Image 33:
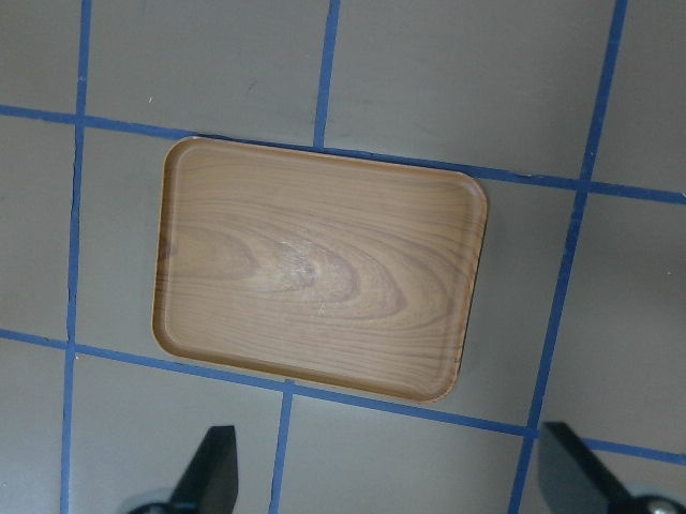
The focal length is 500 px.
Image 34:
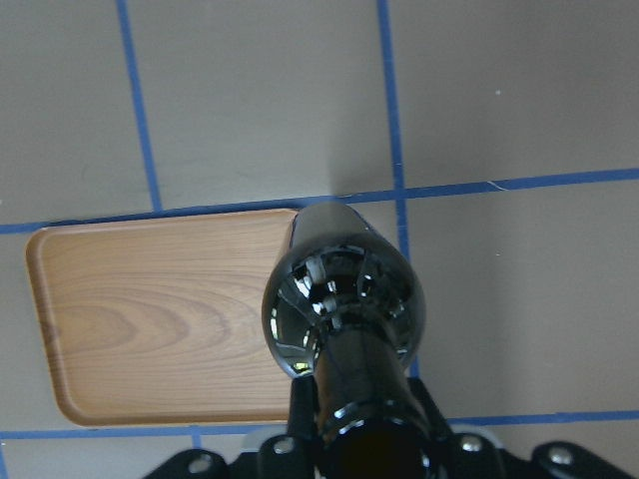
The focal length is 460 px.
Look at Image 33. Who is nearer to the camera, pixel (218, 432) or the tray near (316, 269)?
Pixel (218, 432)
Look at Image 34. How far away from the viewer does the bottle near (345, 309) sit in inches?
Around 7.0 in
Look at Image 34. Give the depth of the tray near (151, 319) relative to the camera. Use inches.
Around 19.3 in
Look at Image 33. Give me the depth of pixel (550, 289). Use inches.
Around 18.2 in
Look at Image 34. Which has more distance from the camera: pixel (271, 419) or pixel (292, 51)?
Pixel (271, 419)
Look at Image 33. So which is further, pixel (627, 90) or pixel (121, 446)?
Pixel (121, 446)
